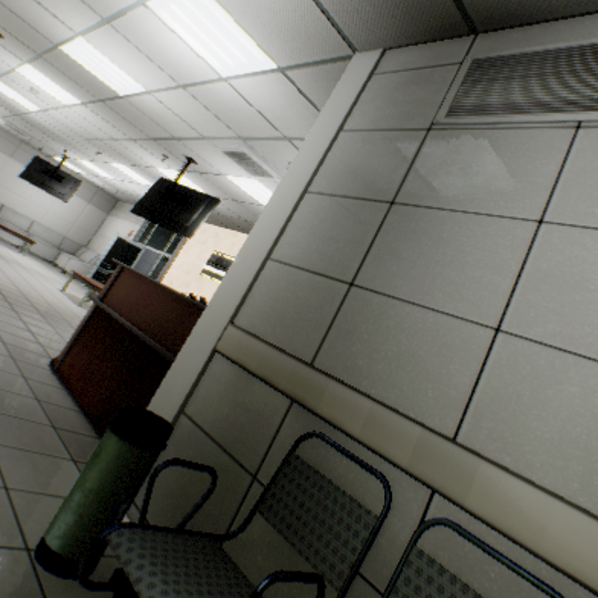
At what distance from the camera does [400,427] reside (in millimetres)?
1904

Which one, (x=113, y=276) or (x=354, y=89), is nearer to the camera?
(x=354, y=89)

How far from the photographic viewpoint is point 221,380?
9.21ft

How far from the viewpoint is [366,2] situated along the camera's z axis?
2.80 m

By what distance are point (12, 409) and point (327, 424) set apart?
102 inches

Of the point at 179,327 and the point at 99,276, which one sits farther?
the point at 99,276

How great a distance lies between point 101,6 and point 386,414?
16.2 ft

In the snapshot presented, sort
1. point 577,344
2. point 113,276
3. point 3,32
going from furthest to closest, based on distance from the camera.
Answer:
point 3,32, point 113,276, point 577,344

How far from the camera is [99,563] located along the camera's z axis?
8.25 ft

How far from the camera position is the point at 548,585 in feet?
4.67

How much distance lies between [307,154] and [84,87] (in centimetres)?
613

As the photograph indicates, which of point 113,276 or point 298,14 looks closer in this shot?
point 298,14

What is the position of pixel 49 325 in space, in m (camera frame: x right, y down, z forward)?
(-3.44, 0.30, 7.38)

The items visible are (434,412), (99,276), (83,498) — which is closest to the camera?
(434,412)

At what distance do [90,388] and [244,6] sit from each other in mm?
3370

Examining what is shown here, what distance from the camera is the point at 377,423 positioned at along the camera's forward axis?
1980mm

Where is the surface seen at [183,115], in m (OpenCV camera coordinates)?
(-1.55, -2.53, 6.55)

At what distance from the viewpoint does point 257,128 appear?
5.69 metres

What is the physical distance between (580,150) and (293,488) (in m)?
1.83

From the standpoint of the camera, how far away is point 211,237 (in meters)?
14.0

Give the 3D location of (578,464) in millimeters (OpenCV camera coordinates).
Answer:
(860, 497, 1498)

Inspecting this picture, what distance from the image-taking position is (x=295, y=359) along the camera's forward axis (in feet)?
7.96

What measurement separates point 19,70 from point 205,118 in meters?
4.80
